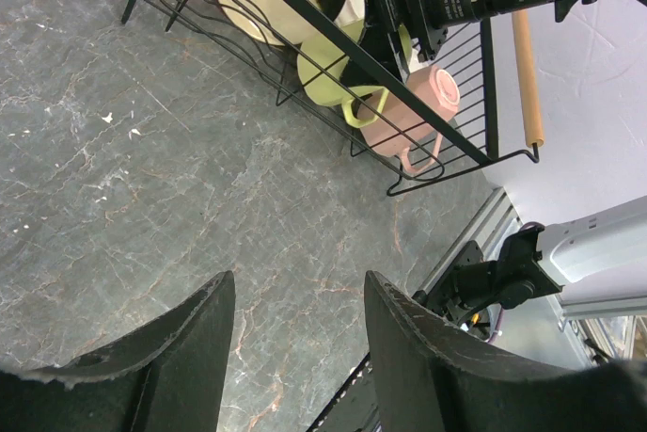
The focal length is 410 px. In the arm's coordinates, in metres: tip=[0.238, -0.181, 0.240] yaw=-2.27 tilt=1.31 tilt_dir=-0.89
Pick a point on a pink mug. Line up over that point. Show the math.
Pink mug: at (432, 84)
Spot straight below the gripper: (134, 335)
Offset right in the picture ≈ 0.256 m
Offset up in the picture ≈ 0.280 m
Picture right, in the arm's axes = (cos(yaw), sin(yaw)) = (cos(-2.27), sin(-2.27)) = (-0.644, -0.765)
Picture up, in the arm's axes = (-sin(yaw), cos(yaw)) = (0.765, -0.644)
Move = offset right × picture right + offset up × picture up = 0.256 × (-0.644, -0.765) + 0.280 × (0.765, -0.644) = (0.049, -0.376) m
Target = tip + move = (0.238, -0.181) + (0.049, -0.376) = (0.287, -0.557) m
Distance to move = √(0.049² + (-0.376)²) = 0.379 m
Lined up already (within 0.02 m)? 0.379 ≥ 0.02, so no
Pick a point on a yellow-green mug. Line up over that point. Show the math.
Yellow-green mug: at (323, 89)
Spot straight below the gripper: (134, 335)
Offset right in the picture ≈ 0.166 m
Offset up in the picture ≈ 0.289 m
Picture right, in the arm's axes = (cos(yaw), sin(yaw)) = (cos(-2.27), sin(-2.27)) = (-0.644, -0.765)
Picture up, in the arm's axes = (-sin(yaw), cos(yaw)) = (0.765, -0.644)
Move = offset right × picture right + offset up × picture up = 0.166 × (-0.644, -0.765) + 0.289 × (0.765, -0.644) = (0.114, -0.313) m
Target = tip + move = (0.238, -0.181) + (0.114, -0.313) = (0.352, -0.494) m
Distance to move = √(0.114² + (-0.313)²) = 0.333 m
Lined up already (within 0.02 m)? 0.333 ≥ 0.02, so no
